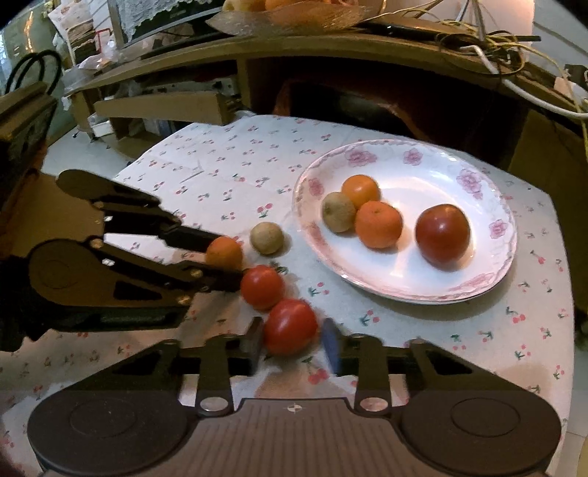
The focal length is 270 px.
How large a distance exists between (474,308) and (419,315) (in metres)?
0.045

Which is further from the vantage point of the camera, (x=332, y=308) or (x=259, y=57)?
(x=259, y=57)

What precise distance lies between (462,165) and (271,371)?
0.238 m

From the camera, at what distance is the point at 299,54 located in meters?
0.280

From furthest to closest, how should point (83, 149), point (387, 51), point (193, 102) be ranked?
point (83, 149)
point (193, 102)
point (387, 51)

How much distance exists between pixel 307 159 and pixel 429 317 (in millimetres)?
213

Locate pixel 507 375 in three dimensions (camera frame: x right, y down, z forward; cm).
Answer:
(13.6, 7.5, 12.3)

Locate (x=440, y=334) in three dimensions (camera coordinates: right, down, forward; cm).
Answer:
(9.2, 4.9, 15.2)

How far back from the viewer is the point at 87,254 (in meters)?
0.102

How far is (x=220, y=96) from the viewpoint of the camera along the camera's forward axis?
34.7cm

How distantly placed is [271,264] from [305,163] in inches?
5.50

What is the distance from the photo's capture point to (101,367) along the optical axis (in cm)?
15.7

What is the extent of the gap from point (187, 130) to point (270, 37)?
206mm

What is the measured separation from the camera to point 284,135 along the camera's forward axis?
33.3 centimetres

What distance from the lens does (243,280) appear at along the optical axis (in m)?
0.175

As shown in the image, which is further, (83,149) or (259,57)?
(83,149)

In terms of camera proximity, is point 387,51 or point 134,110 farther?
point 134,110

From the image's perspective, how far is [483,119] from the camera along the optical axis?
1.046ft

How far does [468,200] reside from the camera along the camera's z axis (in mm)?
206

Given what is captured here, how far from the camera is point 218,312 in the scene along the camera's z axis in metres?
0.184

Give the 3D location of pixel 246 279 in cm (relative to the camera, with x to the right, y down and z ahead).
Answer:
(-3.2, 1.3, 17.3)

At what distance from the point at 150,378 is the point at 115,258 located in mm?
81

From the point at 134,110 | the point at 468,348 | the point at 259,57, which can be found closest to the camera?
the point at 468,348
